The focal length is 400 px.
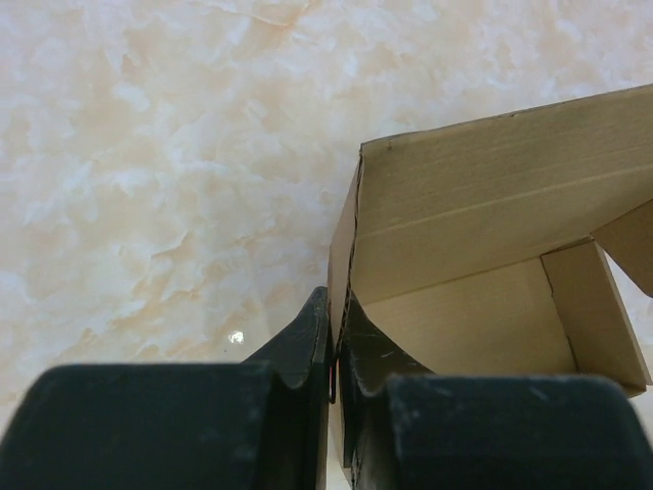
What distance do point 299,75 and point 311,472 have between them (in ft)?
0.875

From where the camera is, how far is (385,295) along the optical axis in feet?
0.815

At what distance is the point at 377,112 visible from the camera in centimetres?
28.8

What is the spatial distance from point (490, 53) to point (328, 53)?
13.2cm

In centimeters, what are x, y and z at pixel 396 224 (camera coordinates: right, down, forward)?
(2.3, -0.8, 14.4)

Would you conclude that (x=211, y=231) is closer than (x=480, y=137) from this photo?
No

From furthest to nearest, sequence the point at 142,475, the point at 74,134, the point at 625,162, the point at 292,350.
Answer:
1. the point at 74,134
2. the point at 625,162
3. the point at 292,350
4. the point at 142,475

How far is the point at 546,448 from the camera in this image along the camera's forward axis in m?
0.030

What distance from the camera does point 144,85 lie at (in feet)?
0.862

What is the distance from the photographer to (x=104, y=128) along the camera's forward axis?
25.3 centimetres

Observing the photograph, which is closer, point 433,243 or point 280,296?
point 433,243

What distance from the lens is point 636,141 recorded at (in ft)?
0.435

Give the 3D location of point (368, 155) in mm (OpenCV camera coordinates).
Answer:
(9, -22, 99)

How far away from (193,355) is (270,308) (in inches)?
2.10

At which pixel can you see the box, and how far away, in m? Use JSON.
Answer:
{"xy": [490, 225], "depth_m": 0.173}

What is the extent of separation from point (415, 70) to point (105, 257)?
25.1 centimetres

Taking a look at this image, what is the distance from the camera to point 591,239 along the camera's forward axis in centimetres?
23.3

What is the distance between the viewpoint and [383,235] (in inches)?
5.90
